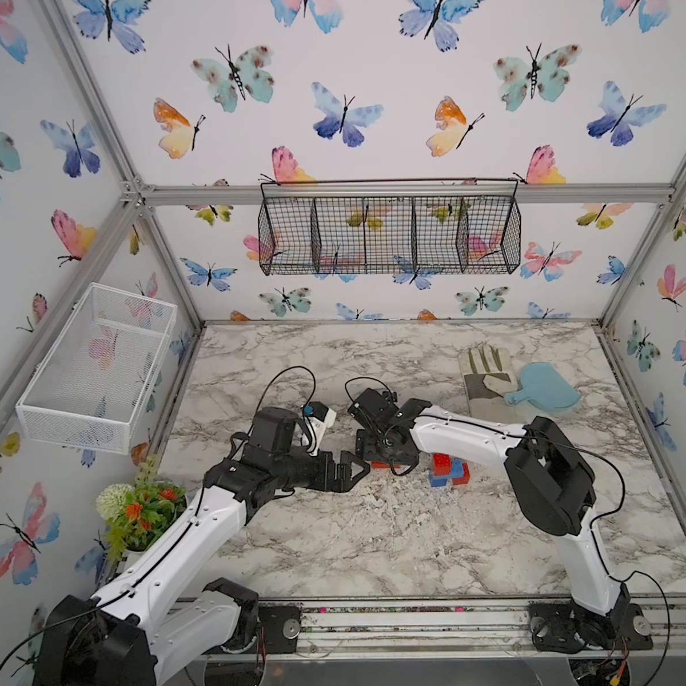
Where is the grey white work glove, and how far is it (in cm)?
(495, 365), 112.3 cm
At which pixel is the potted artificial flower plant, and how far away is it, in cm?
(136, 514), 69.1 cm
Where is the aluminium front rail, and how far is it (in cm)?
(443, 626), 76.4 cm
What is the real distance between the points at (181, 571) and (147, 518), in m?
0.290
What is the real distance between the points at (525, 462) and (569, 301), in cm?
84.3
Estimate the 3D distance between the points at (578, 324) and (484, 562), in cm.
73.9
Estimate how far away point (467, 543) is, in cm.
85.2
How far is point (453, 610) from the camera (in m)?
0.784
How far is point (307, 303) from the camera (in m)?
1.225
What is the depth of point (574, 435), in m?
1.008
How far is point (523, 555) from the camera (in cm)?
83.9
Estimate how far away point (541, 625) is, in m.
0.751
